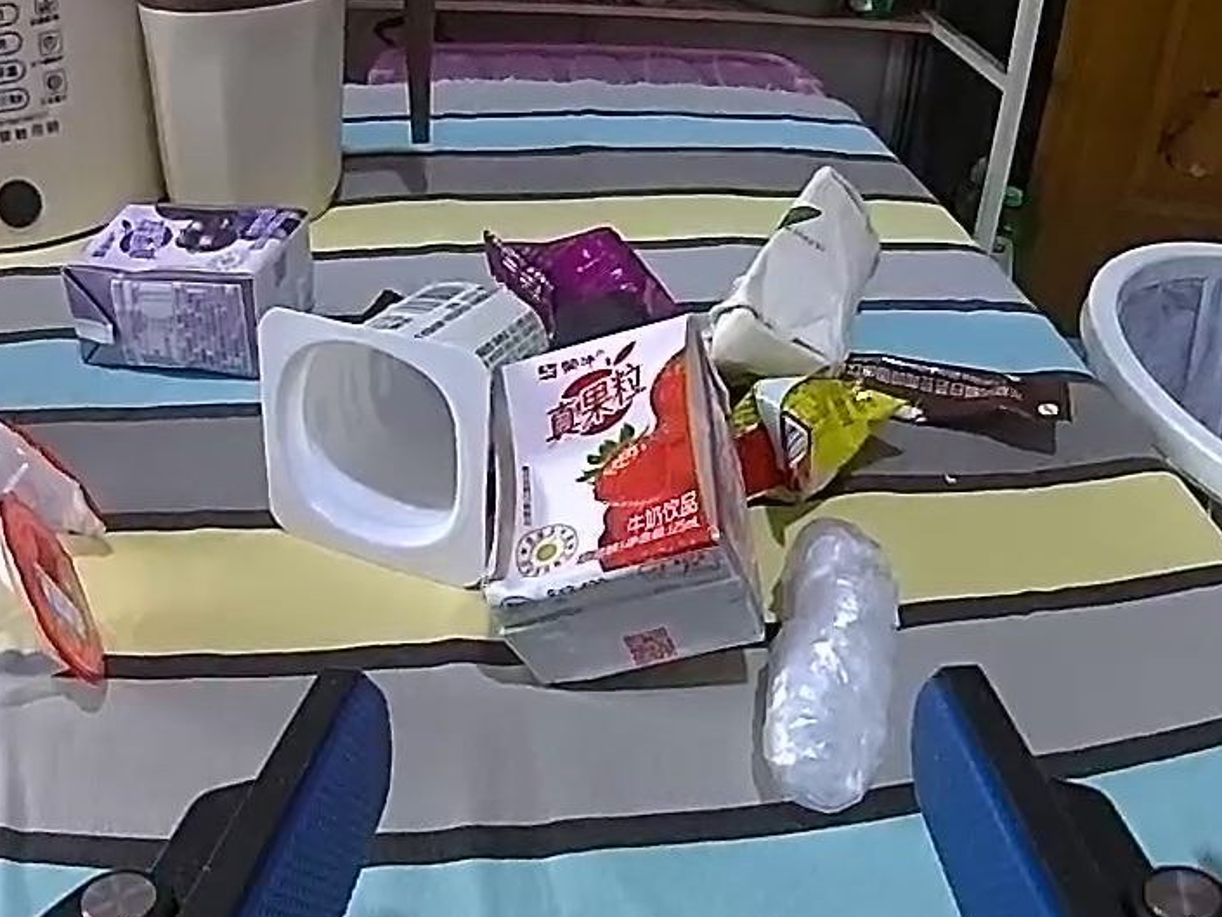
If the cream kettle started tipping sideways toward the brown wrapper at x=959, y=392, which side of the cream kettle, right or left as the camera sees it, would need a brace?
right
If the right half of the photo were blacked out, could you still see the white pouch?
no
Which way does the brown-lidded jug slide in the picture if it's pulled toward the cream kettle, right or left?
left
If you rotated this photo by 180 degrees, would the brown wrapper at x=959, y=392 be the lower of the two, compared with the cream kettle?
no
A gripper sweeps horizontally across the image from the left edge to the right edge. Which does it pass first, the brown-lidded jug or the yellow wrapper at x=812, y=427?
the brown-lidded jug
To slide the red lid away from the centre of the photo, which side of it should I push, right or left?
right
